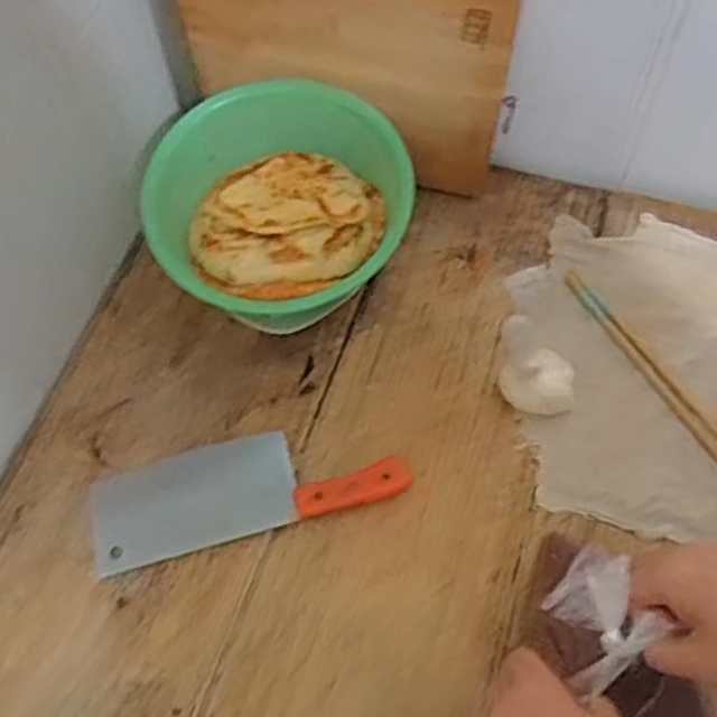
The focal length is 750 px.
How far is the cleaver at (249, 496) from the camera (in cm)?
63.0
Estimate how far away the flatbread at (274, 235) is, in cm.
67.2
